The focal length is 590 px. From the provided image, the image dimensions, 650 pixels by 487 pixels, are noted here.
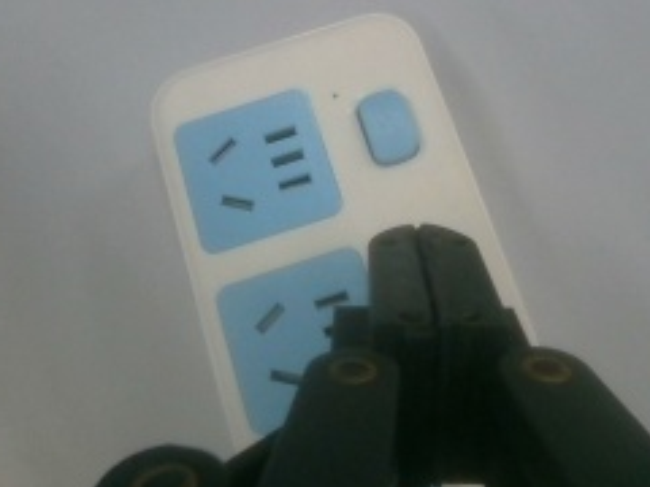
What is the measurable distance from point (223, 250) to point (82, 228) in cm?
5.9

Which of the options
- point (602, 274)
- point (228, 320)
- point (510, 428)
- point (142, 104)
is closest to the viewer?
point (510, 428)

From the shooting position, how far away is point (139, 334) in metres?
0.167

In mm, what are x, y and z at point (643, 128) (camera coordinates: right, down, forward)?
(94, -34, 167)

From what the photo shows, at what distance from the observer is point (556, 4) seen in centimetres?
17.7

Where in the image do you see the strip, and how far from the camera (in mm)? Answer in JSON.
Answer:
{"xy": [199, 85], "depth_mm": 150}

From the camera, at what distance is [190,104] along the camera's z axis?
0.486ft

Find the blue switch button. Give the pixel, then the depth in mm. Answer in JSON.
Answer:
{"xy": [391, 125], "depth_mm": 142}

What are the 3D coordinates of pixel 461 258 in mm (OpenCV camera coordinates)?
(23, 2, 96)

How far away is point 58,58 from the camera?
0.187m

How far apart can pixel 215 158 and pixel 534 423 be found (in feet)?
0.339

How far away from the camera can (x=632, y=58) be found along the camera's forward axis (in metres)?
0.172

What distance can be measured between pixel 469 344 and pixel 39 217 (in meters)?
0.143

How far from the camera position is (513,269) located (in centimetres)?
16.2

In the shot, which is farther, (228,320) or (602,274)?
(602,274)

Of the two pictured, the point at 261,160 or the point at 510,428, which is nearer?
the point at 510,428

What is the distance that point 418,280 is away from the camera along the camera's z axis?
0.092 metres

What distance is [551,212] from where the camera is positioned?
0.164 m

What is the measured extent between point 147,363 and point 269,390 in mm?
49
